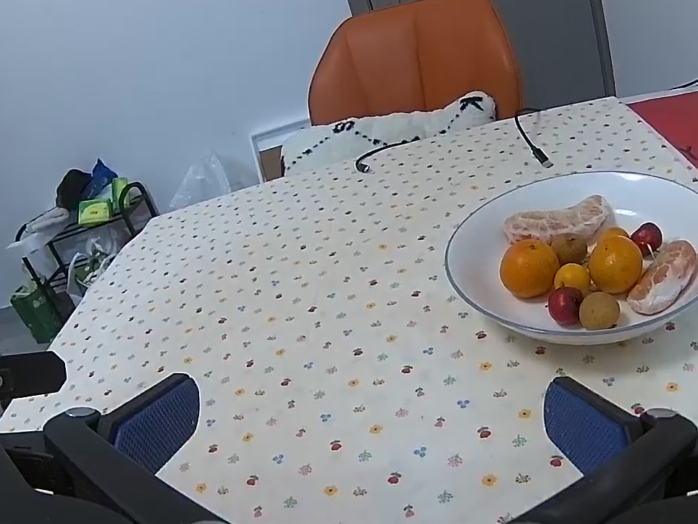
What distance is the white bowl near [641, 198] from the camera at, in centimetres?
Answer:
~40.0 centimetres.
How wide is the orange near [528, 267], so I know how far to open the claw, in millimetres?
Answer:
~39 millimetres.
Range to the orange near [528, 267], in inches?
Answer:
~14.1 inches.
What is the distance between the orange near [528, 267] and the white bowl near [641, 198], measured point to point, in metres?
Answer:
~0.131 metres.
